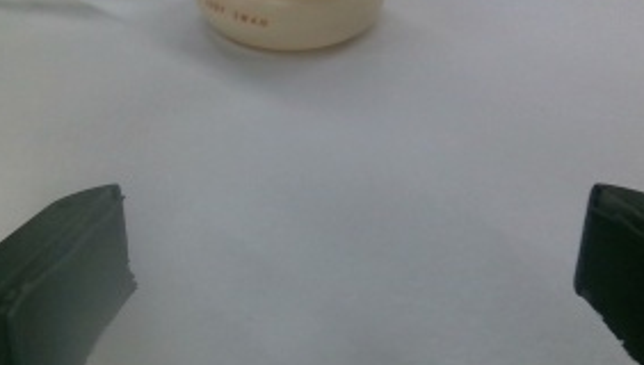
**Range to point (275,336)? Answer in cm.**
Approx. 14.0 centimetres.

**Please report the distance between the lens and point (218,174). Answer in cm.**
Approx. 18.5 centimetres.

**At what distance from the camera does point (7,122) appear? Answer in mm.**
Approx. 202 millimetres.

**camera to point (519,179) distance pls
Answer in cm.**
Approx. 19.0 centimetres.

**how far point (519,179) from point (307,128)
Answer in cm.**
Approx. 8.5 centimetres.

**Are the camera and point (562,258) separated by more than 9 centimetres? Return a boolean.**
True

